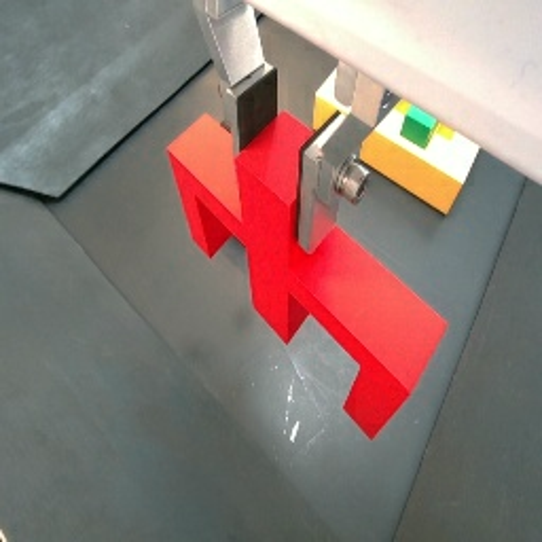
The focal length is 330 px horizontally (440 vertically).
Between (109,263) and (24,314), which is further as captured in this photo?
(109,263)

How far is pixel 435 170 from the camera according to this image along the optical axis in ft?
1.455

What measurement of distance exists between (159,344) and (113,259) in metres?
0.132

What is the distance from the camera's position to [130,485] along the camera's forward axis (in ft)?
0.835

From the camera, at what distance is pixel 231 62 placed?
0.121 metres

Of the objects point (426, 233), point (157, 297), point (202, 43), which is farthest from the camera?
point (202, 43)

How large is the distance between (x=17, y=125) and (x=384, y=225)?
1.751ft

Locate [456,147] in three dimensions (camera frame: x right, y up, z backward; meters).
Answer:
(0.265, 0.129, -0.454)

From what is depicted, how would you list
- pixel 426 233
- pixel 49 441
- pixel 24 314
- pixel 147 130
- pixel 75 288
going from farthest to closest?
pixel 147 130, pixel 426 233, pixel 75 288, pixel 24 314, pixel 49 441

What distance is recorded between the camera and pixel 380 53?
0.068m

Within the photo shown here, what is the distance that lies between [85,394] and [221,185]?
0.218 m

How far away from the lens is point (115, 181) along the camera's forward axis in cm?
51.6

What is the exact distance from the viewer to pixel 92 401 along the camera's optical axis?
29.2 centimetres

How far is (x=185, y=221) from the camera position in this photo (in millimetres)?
482

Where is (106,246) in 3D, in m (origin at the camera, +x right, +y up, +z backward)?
(-0.224, 0.026, -0.467)

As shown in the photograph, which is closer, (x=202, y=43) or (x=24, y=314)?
(x=24, y=314)

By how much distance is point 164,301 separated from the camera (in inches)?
16.94

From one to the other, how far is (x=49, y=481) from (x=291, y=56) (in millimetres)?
619

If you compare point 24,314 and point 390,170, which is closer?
point 24,314

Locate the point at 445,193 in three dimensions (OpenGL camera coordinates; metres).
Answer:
(0.249, 0.080, -0.452)

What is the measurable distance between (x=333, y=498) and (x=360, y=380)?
0.230 m

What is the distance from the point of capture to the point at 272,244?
15.0cm

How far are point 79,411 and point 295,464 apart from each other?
0.213 metres
